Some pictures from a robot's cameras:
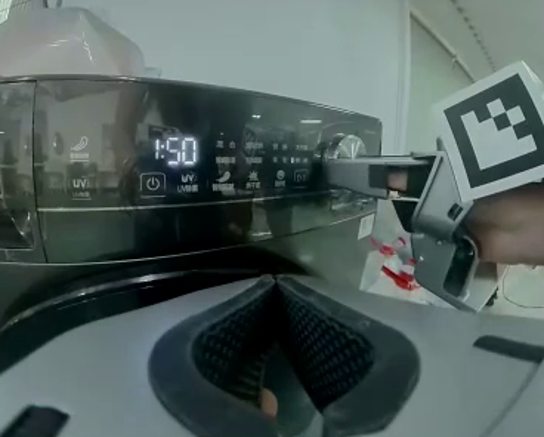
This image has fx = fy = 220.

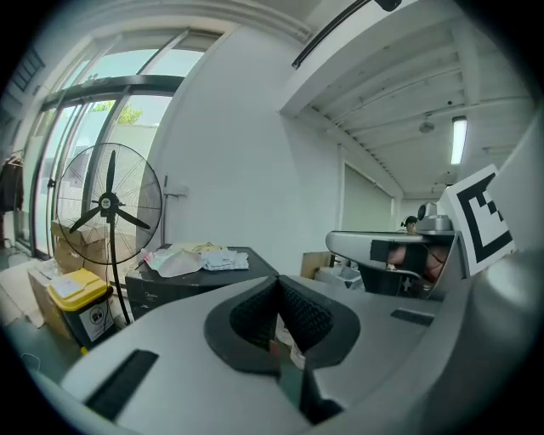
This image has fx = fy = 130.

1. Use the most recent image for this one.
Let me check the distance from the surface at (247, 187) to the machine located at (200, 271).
35.0 in
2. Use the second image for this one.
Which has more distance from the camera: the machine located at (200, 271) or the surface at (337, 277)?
The surface at (337, 277)
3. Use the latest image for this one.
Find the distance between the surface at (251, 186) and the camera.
47.2 in
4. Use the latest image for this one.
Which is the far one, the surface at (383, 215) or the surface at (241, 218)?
The surface at (383, 215)
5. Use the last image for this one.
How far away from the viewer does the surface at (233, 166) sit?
43.6 in
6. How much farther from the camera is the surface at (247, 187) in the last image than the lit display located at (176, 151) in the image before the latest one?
40.6 in
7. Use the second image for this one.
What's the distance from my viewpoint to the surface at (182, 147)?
35.0 in
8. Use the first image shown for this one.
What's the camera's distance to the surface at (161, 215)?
6.2 in
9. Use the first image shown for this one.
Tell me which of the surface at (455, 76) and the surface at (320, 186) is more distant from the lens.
The surface at (455, 76)
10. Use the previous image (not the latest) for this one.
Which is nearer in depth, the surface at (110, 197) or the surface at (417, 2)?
The surface at (110, 197)
